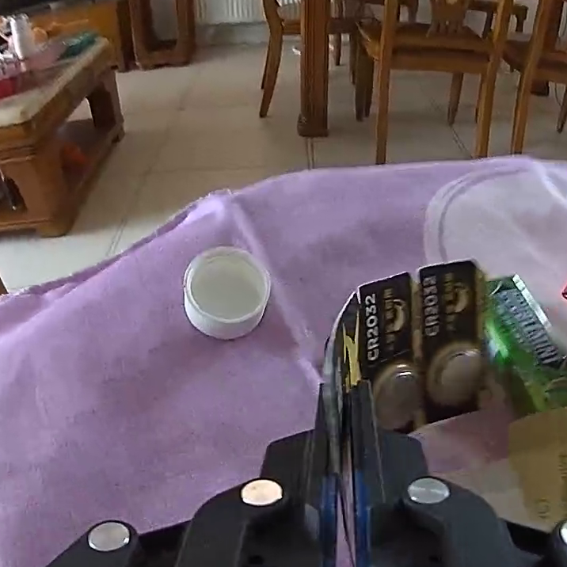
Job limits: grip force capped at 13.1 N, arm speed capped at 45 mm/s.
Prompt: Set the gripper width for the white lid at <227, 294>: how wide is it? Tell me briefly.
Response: My estimate is 3.7 centimetres.

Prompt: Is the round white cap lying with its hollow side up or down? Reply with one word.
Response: Up

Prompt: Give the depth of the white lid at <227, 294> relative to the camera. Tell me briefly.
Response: 20.1 centimetres.

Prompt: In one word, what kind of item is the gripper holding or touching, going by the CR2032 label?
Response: Batteries

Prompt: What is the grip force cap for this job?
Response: The grip force is capped at 13.1 N.

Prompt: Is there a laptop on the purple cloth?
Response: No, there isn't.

